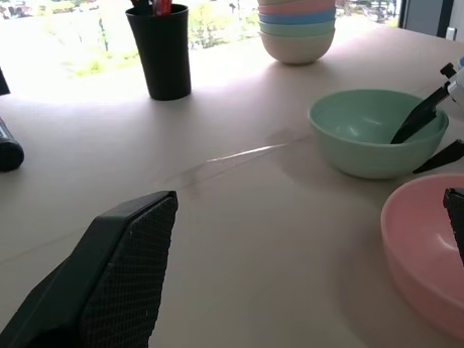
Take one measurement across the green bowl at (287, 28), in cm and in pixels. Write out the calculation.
Physical span: about 11.4 cm
Edge pixels: (260, 29), (333, 28)
Span in the image = sqrt((333 - 260)^2 + (29 - 28)^2) = 73 px
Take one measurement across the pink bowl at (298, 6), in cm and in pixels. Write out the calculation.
Physical span: about 11.4 cm
Edge pixels: (263, 13), (335, 0)
Span in the image = sqrt((335 - 263)^2 + (13 - 0)^2) = 73 px
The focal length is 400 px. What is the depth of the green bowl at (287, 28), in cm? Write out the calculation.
Distance = focal length * physical span / span in the image = 400 * 11.4 / 73 = 62.5 cm
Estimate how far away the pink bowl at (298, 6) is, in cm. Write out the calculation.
Distance = focal length * physical span / span in the image = 400 * 11.4 / 73 = 62.5 cm
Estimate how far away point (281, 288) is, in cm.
27.0
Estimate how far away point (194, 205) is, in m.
0.35
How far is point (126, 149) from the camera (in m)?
0.44
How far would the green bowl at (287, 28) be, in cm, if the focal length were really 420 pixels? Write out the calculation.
Distance = focal length * physical span / span in the image = 420 * 11.4 / 73 = 65.6 cm
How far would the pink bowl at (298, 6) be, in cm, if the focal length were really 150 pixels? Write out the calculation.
Distance = focal length * physical span / span in the image = 150 * 11.4 / 73 = 23.4 cm
